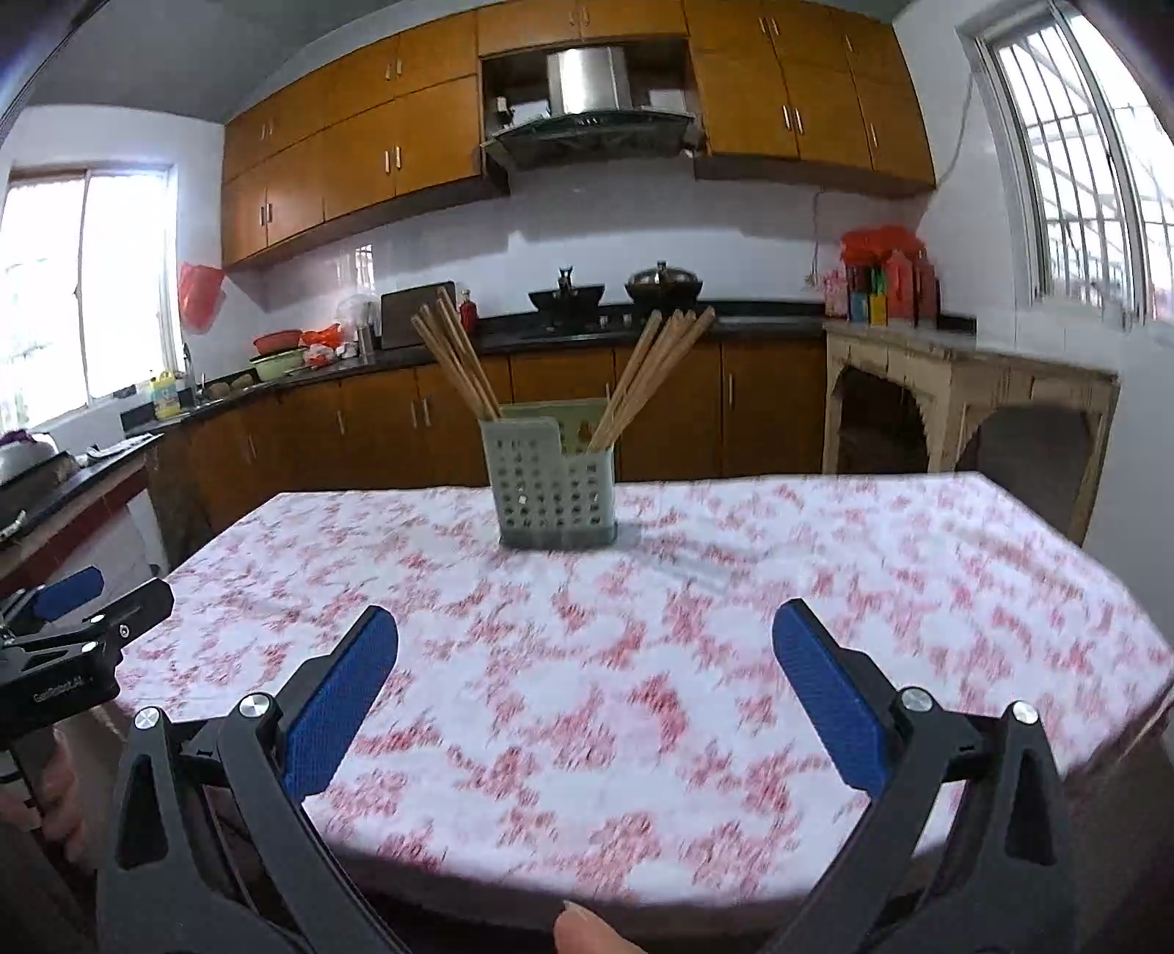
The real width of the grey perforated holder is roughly 13 cm.
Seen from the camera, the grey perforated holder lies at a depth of 46 cm.
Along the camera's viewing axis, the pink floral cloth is 26 cm out.
